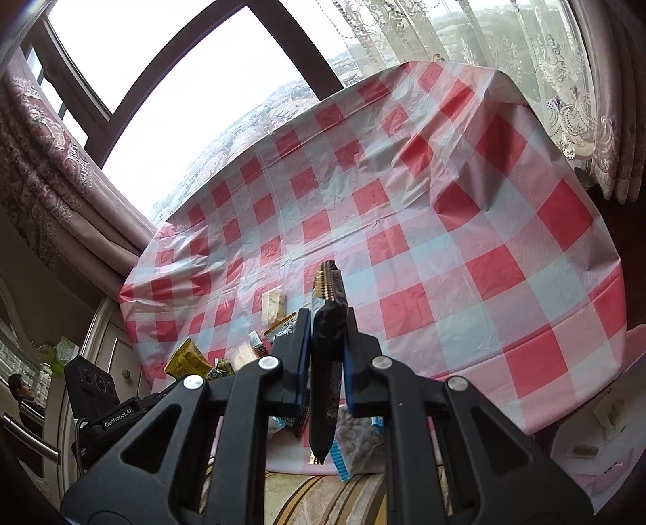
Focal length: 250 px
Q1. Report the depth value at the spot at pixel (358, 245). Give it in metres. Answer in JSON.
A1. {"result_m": 0.374}

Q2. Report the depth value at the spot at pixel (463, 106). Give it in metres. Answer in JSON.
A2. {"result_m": 0.240}

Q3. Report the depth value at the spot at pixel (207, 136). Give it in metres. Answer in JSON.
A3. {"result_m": 0.710}

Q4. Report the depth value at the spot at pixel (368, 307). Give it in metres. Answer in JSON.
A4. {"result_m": 0.296}

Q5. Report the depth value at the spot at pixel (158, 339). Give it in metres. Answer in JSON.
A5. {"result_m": 0.483}

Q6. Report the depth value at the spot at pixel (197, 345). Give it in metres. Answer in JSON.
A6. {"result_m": 0.441}

